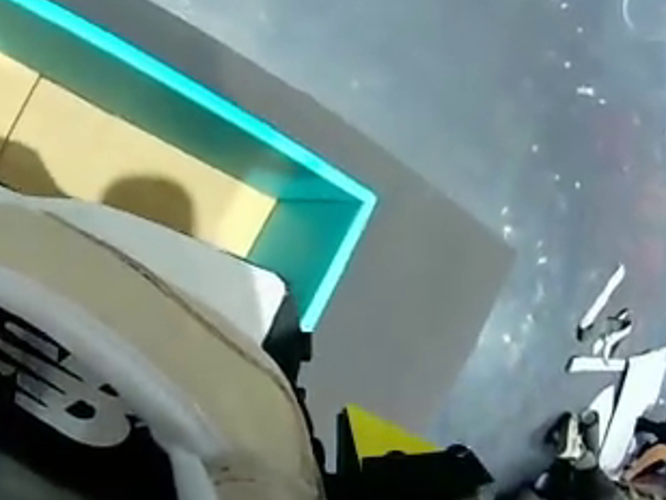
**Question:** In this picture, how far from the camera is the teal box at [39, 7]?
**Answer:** ~158 millimeters

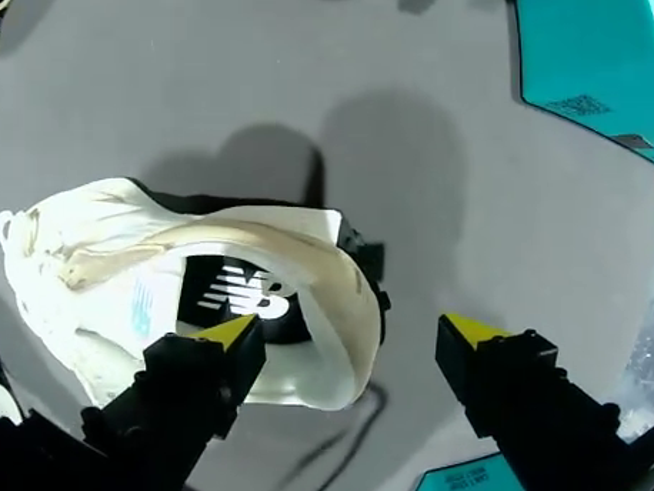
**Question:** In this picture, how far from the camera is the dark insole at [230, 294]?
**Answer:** ~166 millimeters

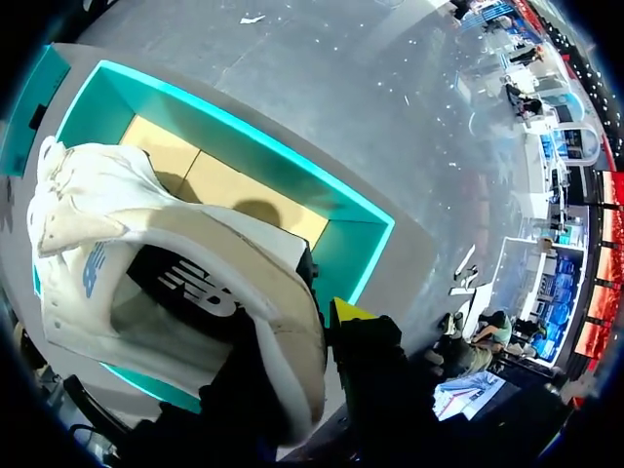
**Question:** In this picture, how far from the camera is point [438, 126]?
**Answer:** ~1566 millimeters

